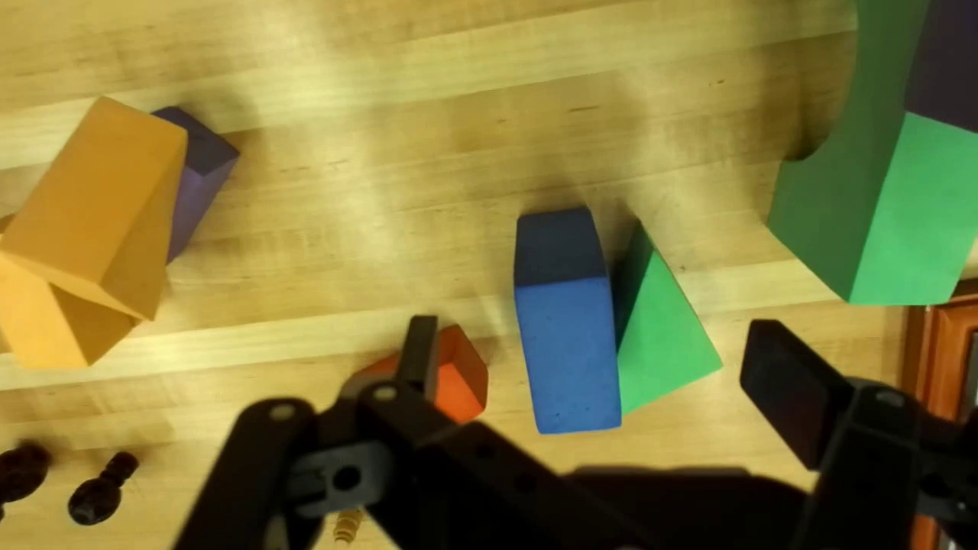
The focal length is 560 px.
In the image, the green triangular block at 667,354 is, relative to the orange-red block at 463,375, on the right.
Relative to the green triangular block at 667,354, the tall blue block at 565,312 is, in the camera's directions, 2.2 in left, 0.9 in up and 1.9 in back.
